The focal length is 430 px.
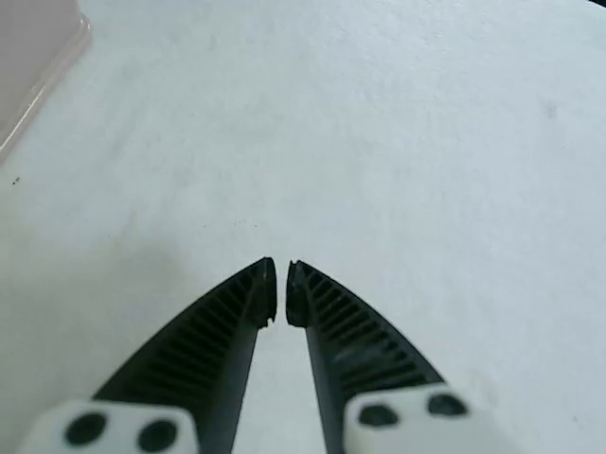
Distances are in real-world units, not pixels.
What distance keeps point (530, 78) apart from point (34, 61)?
1.100 feet

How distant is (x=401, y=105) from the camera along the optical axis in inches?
11.11

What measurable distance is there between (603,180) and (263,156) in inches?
9.49

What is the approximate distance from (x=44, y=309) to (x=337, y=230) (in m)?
0.137

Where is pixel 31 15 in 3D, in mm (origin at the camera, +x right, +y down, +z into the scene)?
(-120, -93, 194)

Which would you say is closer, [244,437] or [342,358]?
[342,358]

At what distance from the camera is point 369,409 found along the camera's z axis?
0.258ft

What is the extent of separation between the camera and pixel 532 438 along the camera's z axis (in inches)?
7.95

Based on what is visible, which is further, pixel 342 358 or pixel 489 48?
pixel 489 48

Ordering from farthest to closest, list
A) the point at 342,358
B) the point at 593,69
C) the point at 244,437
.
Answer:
the point at 593,69, the point at 244,437, the point at 342,358

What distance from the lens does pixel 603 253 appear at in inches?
10.55

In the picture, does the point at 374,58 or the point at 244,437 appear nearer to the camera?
the point at 244,437

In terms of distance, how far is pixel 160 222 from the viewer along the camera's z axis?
202 millimetres

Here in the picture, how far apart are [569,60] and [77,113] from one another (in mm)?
380

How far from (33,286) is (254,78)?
16.2 cm

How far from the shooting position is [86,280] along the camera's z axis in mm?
182

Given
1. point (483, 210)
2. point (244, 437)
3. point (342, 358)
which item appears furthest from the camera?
point (483, 210)

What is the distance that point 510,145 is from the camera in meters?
0.292

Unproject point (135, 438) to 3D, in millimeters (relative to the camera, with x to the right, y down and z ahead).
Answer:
(-27, 36, 72)

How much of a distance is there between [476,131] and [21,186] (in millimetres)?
266

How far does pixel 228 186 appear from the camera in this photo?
22.0cm

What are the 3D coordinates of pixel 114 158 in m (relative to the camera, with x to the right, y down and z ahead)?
(-0.090, -0.030, 0.211)

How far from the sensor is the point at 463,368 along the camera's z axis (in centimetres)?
20.9
